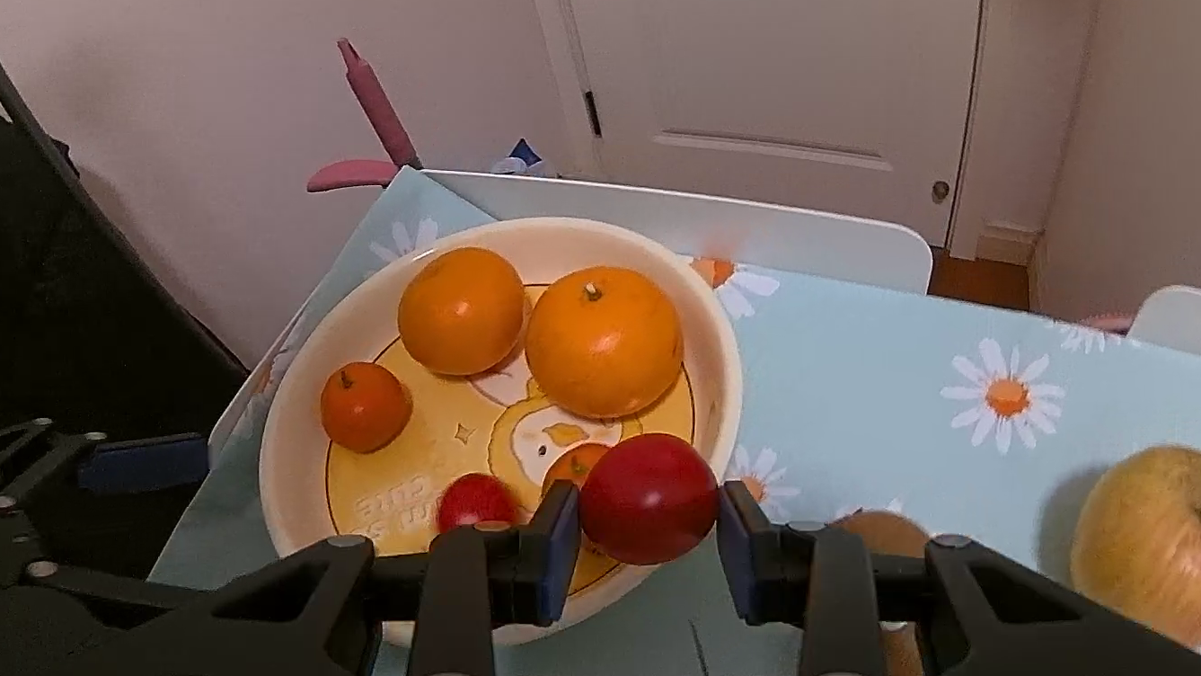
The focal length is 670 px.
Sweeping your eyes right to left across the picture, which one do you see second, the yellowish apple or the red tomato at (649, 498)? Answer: The red tomato.
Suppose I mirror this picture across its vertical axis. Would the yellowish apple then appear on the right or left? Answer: Left.
